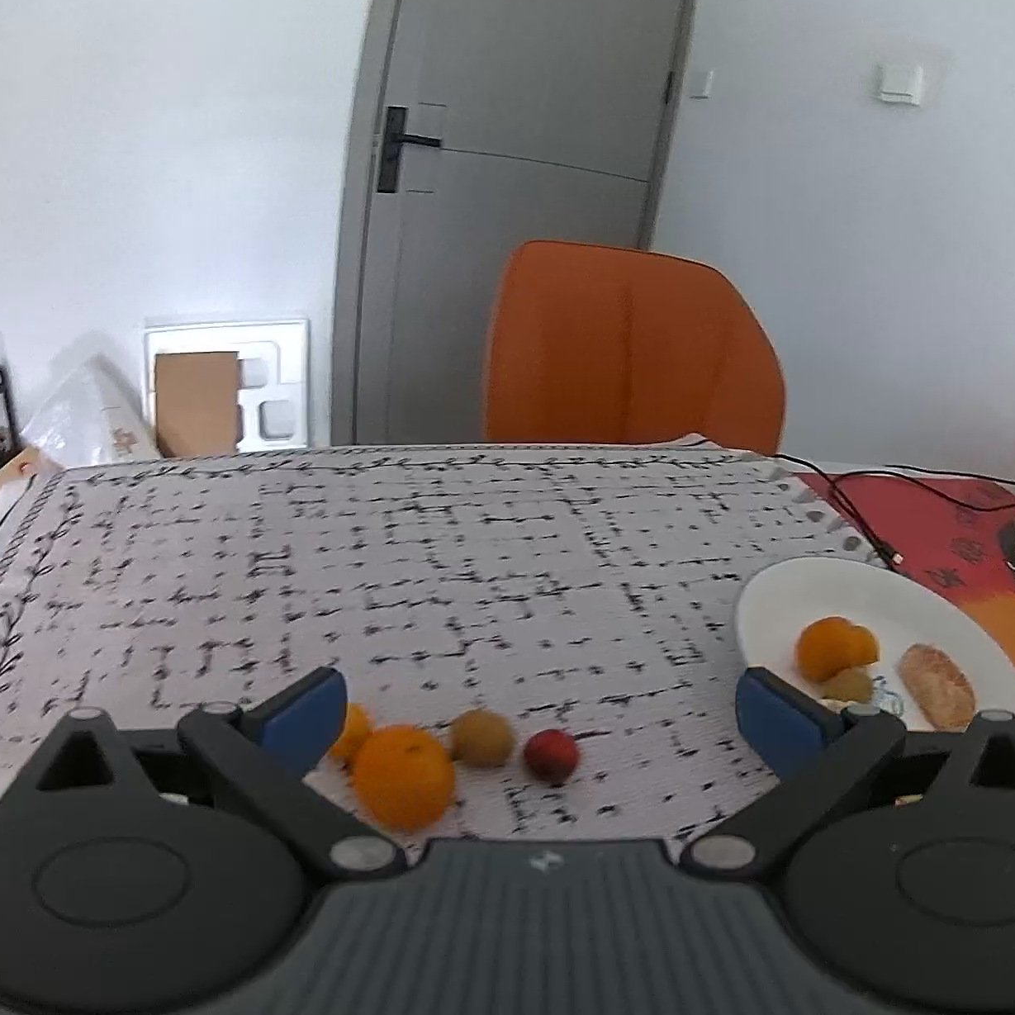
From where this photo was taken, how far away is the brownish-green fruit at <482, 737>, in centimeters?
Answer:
24.8
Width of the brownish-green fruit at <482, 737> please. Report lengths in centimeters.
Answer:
2.8
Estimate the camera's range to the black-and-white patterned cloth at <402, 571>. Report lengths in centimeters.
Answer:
35.6
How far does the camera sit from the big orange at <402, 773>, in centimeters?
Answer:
21.1
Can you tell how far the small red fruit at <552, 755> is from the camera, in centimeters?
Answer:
24.5
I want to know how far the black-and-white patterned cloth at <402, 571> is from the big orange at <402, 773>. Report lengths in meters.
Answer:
0.162
